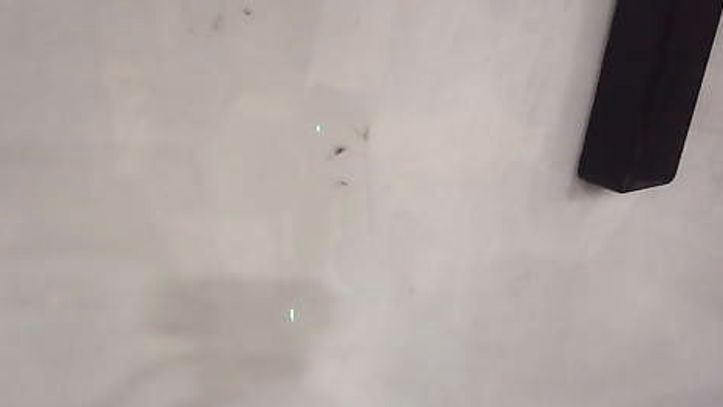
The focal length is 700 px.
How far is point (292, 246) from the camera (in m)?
0.319
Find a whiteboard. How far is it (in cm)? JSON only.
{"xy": [84, 198], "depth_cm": 26.3}
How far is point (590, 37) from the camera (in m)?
0.354
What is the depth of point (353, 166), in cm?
31.6
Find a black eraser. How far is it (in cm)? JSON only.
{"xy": [657, 62], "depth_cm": 34.7}
